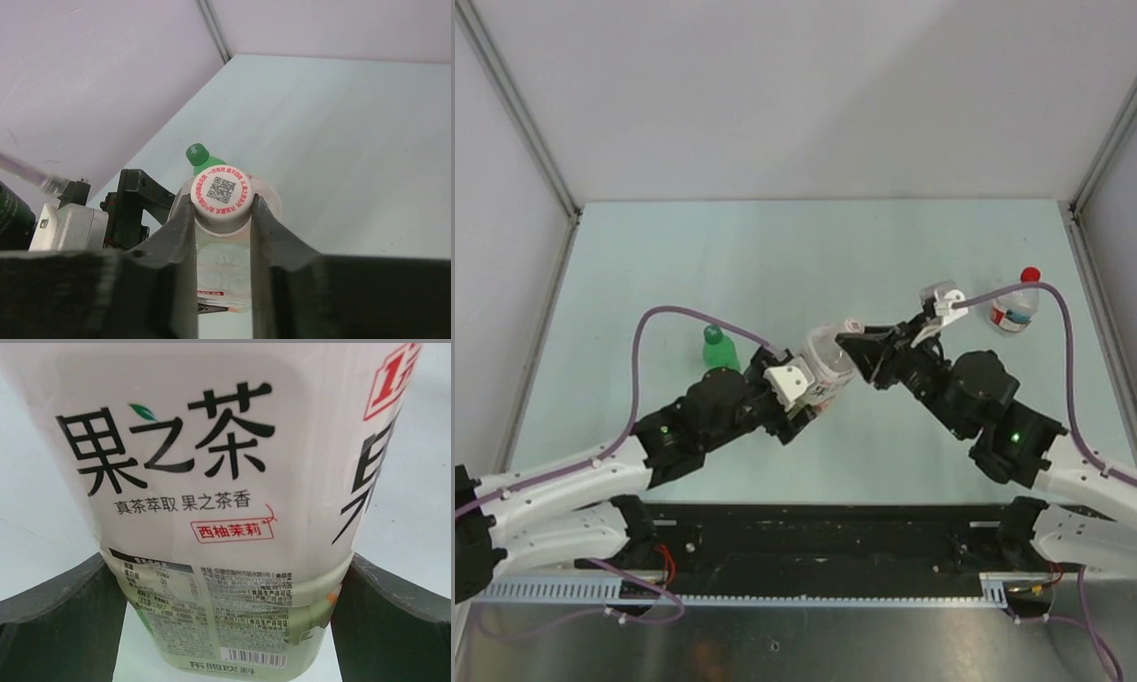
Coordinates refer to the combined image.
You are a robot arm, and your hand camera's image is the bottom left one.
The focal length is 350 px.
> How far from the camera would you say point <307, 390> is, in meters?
0.055
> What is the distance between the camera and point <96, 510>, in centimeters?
8.1
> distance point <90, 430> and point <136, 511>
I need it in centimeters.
2.1
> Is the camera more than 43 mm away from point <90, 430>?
yes
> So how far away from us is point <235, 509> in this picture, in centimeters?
7.3
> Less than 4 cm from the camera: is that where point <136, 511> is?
no
